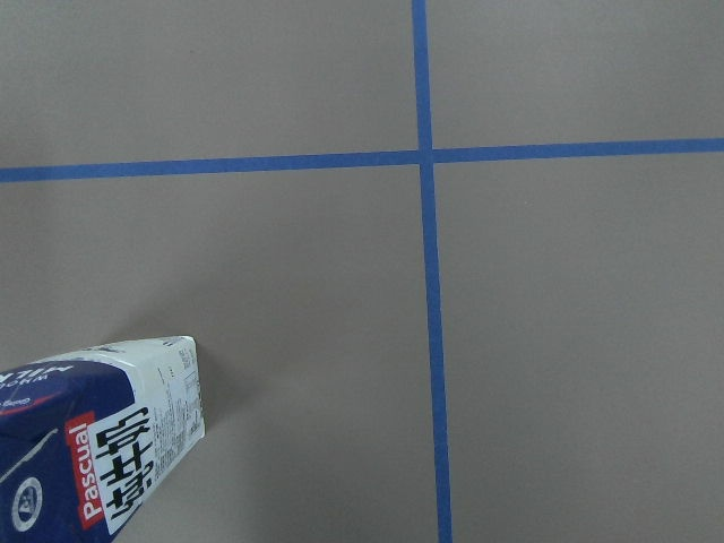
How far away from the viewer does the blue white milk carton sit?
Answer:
0.227 metres
